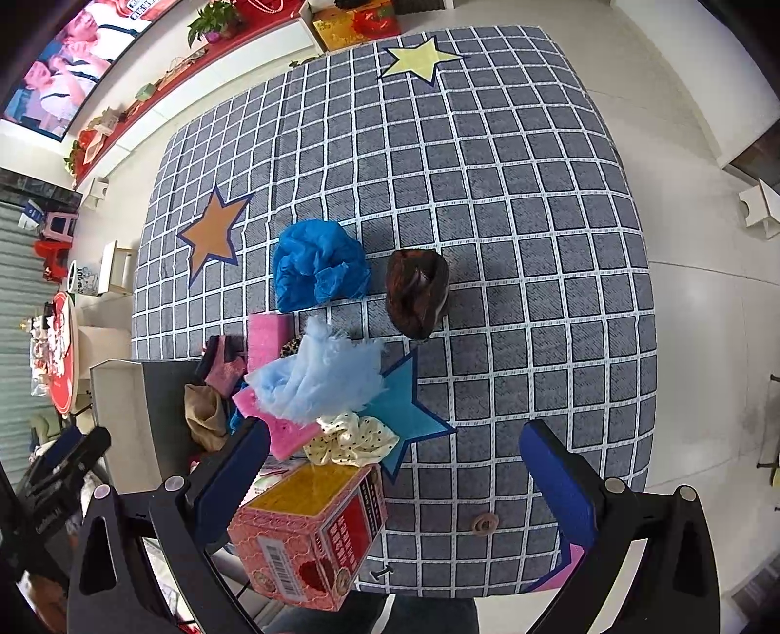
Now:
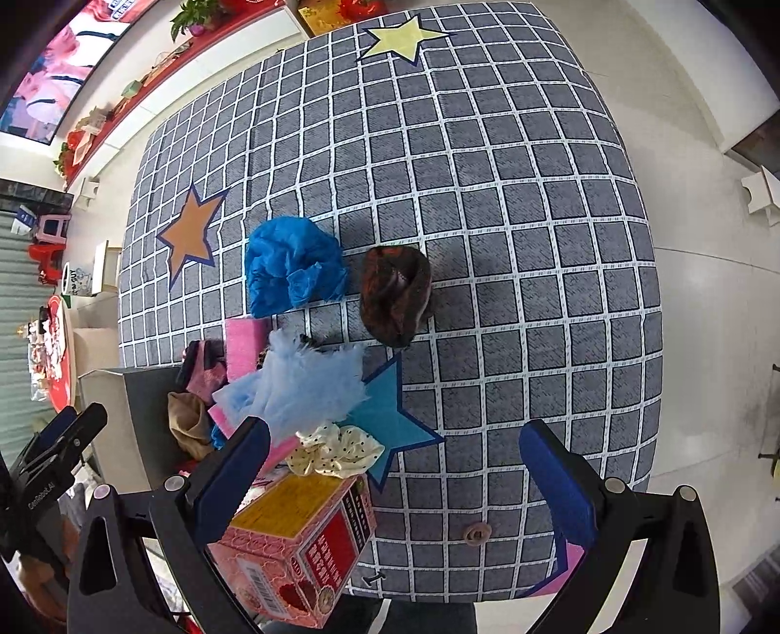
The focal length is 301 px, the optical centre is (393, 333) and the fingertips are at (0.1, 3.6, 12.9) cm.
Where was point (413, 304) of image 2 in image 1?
[433, 301]
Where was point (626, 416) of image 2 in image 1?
[624, 409]
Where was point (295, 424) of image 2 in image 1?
[322, 407]
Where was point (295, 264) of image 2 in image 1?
[323, 263]
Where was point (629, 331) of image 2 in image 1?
[625, 331]
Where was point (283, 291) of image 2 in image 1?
[309, 289]
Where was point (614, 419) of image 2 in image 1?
[613, 412]
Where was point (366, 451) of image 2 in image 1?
[382, 441]
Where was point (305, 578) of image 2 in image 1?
[326, 556]
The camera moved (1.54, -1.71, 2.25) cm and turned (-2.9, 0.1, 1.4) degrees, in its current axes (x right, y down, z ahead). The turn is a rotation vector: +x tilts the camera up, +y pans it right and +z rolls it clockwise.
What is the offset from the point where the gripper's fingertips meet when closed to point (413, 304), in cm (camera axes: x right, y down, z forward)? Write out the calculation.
In image 1: (433, 301)
Lens distortion: small
Corrected for the turn = (433, 301) rotated by (2.9, -0.1, -1.4) degrees = (432, 285)
Shift in x = 432 - 413 = 19 px
Pixels from centre = 432 - 393 = 39 px
Depth = (focal length * move right - pixels from centre * move ahead) / shift = (301 * 1.54 - 39 * 2.25) / 19 = (463.54 - 87.75) / 19 = 375.79 / 19 = 19.8 cm
Right of the camera = (x - centre x) * depth / focal length = (413 - 393) * 19.8 / 301 = 1.3 cm
Down from the camera = (y - centre y) * depth / focal length = (304 - 333) * 19.8 / 301 = -1.9 cm
From the fingertips = (right, down, depth) - fingertips = (1.3, -1.9, 19.8) - (0.1, 3.6, 12.9) = (1.2, -5.5, 6.9) cm
Is that point where the fingertips would close? no
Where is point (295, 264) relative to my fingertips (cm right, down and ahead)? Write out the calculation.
In image 1: (323, 263)
Lens distortion: too large to triangulate
Depth: about 22.8 cm
Right of the camera: about -7.8 cm
Down from the camera: about -5.5 cm
From the fingertips = (right, down, depth) - fingertips = (-7.8, -5.5, 22.8) - (0.1, 3.6, 12.9) = (-7.9, -9.1, 9.9) cm
Is that point where the fingertips would close? no
